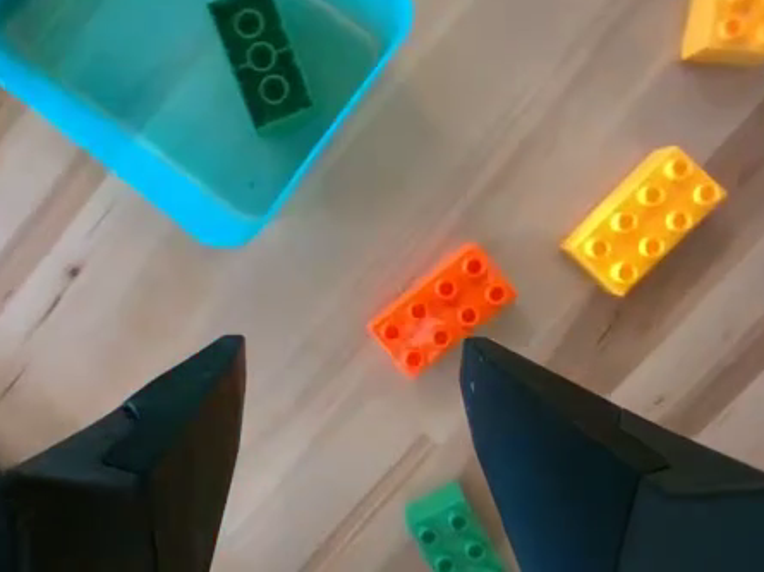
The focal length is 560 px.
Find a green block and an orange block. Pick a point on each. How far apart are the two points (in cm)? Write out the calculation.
Green block: at (246, 12), depth ~ 25.4 cm
Orange block: at (459, 296), depth ~ 25.8 cm
Gap in the image plane ~ 16.3 cm
Depth gap = 25.8 - 25.4 = 0.4 cm
Straight-line distance = sqrt(gap in the image plane**2 + depth gap**2) = sqrt(16.3**2 + 0.4**2) = 16.3 cm
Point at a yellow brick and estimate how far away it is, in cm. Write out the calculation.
Pixel: (670, 194)
Edge pixels: (590, 271), (697, 165)
Apparent size = sqrt((697 - 590)**2 + (271 - 165)**2) = 151 px
Actual size ~ 6.5 cm
Depth = focal length * actual size / apparent size = 560 * 6.5 / 151 = 24.1 cm
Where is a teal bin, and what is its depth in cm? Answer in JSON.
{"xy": [86, 30], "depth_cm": 28.6}
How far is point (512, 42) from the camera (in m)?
0.267
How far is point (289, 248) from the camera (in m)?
0.284
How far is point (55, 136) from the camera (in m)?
0.293
